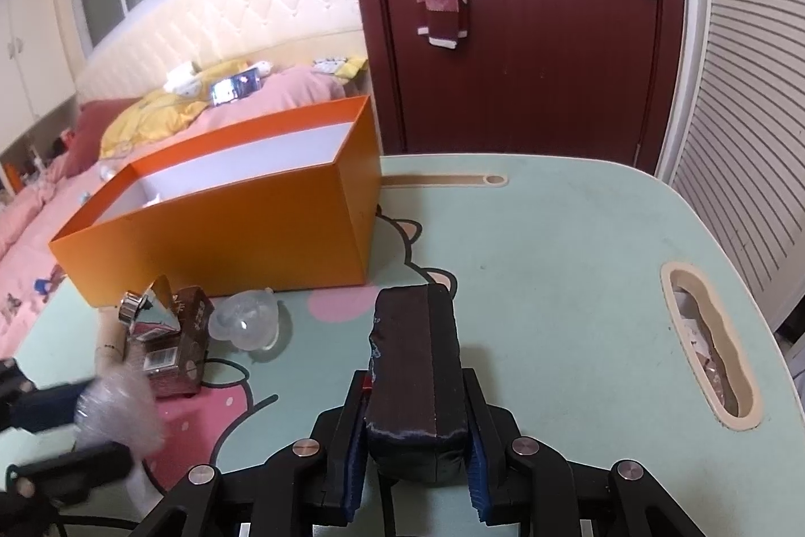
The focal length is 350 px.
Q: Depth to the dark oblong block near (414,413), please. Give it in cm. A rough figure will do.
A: 9 centimeters.
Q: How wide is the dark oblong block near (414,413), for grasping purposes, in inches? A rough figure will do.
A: 1 inch.
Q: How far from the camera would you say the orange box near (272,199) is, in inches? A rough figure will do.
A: 5 inches.
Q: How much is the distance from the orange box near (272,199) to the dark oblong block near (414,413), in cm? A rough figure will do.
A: 11 centimeters.
